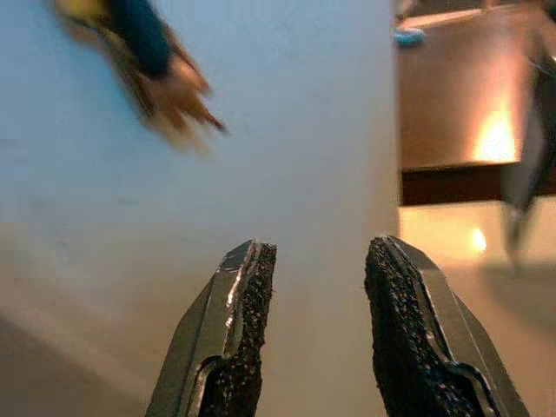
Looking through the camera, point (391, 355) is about 80 millimetres away.
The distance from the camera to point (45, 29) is 83 millimetres.
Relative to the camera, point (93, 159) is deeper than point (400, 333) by 20 millimetres.
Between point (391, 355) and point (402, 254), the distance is 25 millimetres.
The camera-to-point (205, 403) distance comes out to 65 millimetres.
